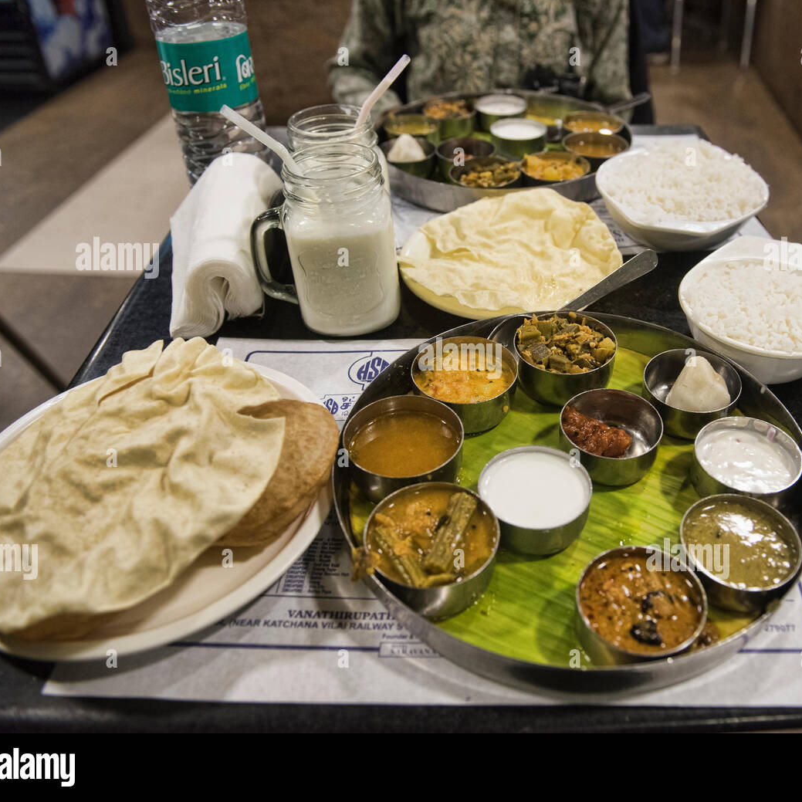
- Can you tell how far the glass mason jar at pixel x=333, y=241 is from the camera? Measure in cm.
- About 62.1 centimetres.
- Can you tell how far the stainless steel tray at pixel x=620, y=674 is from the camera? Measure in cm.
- About 44.9 centimetres.
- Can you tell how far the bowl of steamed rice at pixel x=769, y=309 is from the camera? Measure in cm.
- About 63.6 centimetres.
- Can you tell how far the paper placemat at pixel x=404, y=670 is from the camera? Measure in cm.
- About 47.7 centimetres.
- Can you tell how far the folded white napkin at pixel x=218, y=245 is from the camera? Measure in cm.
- About 65.6 centimetres.
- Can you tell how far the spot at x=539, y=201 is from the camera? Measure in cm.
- About 77.4 centimetres.
